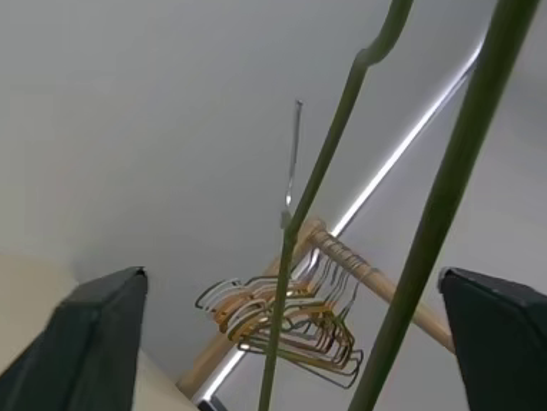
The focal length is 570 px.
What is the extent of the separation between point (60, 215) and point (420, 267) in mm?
771

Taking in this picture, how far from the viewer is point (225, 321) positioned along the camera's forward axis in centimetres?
70.9

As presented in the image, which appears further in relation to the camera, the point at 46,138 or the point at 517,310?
the point at 46,138

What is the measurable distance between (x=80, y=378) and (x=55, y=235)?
802 mm

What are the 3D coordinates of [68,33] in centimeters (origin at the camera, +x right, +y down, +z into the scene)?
(-23.5, -19.6, 64.4)

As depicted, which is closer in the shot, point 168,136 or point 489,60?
point 489,60

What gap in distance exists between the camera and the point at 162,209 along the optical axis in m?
0.979

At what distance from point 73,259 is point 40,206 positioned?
5.56 inches

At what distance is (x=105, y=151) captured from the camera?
2.601 feet

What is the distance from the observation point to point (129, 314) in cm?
8.9

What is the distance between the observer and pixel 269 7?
890mm

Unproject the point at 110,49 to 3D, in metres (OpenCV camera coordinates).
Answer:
(-0.202, -0.193, 0.703)

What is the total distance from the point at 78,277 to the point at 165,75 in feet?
1.177

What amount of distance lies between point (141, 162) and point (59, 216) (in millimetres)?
149

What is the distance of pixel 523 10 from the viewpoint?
0.071 meters

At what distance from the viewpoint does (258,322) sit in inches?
28.27

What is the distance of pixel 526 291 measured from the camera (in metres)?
0.086

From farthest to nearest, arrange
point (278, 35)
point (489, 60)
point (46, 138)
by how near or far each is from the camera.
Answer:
1. point (278, 35)
2. point (46, 138)
3. point (489, 60)

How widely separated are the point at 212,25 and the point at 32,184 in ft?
1.100

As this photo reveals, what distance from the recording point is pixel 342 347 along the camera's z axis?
0.878 m

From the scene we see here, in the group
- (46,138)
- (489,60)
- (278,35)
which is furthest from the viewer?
(278,35)

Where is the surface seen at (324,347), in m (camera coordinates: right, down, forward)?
(0.079, 0.225, 0.881)

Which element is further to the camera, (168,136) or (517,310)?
(168,136)
